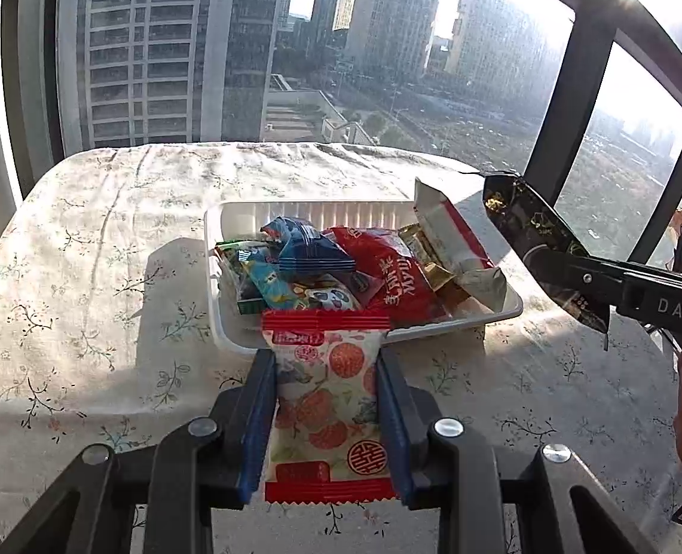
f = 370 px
Operator: Check whether the camera can see a red-and-white candy packet.
Robot: Yes
Operator: What's the distance to the red bag @ 398,282 from the camera position? If it isn't there, say "NOT_FOUND".
Robot: 29.3 centimeters
Operator: Which is closer: the spot at pixel 596,137, the white tray @ 506,312? If it isn't there, say "NOT_FOUND".
Robot: The white tray @ 506,312
